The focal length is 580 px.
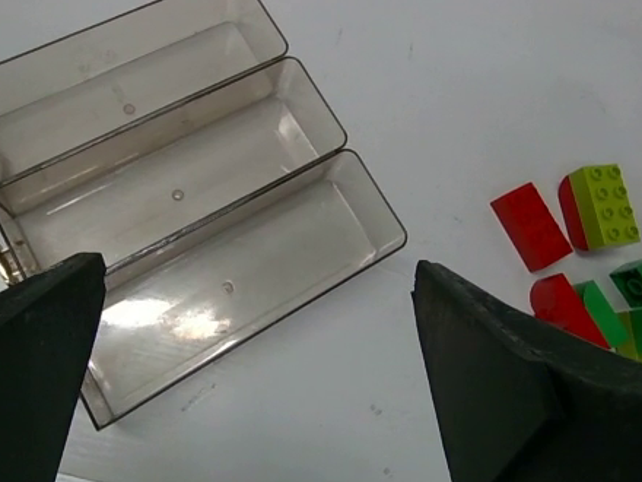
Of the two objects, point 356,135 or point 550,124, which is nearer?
point 356,135

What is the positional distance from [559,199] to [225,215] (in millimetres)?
279

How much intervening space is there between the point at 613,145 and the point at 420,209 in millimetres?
196

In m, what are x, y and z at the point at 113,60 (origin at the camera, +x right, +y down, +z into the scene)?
(-0.163, -0.141, 0.430)

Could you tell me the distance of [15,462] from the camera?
0.101 m

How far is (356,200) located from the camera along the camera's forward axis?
1.474 feet

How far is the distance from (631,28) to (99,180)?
0.507 metres

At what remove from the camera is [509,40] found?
521mm

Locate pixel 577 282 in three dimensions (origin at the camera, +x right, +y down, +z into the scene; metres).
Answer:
(0.204, 0.032, 0.475)

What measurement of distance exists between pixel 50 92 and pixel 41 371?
1.178ft

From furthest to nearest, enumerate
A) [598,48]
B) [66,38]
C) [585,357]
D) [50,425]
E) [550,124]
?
1. [598,48]
2. [550,124]
3. [66,38]
4. [50,425]
5. [585,357]

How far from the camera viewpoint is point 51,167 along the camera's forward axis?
392 mm

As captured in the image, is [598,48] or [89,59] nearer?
[89,59]

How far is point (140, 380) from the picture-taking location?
385 millimetres

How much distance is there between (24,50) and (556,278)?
44.2 centimetres

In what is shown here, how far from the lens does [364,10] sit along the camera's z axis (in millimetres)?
495

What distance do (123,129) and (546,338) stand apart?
0.361m

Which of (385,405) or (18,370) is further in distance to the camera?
(385,405)

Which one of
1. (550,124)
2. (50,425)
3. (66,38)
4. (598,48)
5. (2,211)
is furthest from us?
(598,48)

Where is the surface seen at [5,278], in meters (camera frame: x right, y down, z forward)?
(-0.216, 0.026, 0.377)

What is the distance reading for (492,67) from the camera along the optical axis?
509mm

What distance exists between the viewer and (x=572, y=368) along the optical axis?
81 mm

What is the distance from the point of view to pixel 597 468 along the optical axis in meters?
0.068
